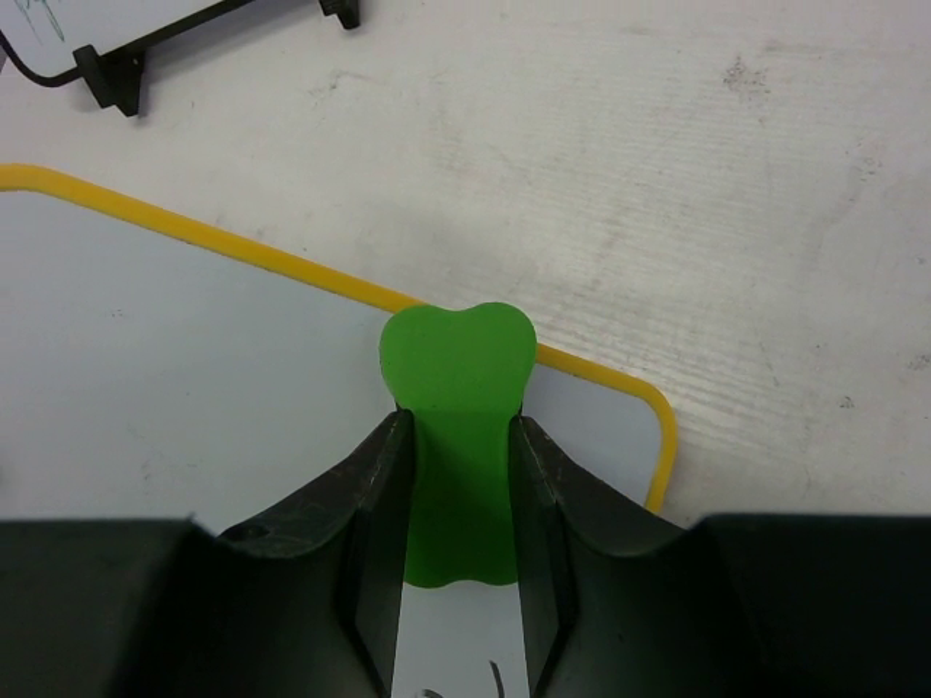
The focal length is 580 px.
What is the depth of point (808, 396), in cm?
19.8
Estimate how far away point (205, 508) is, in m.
0.150
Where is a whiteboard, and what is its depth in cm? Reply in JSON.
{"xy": [44, 29], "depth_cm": 31.9}
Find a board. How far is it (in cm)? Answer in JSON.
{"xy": [182, 381], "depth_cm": 14.7}
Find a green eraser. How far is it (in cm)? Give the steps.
Location: (457, 367)
Edge pixels: (457, 312), (463, 580)
Size in the image = √((463 - 457)² + (580 - 312)²) = 268 px
Real size ≈ 6.7 cm
Depth = focal length · real size / size in the image = 580 · 6.7 / 268 = 14.5 cm
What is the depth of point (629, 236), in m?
0.229
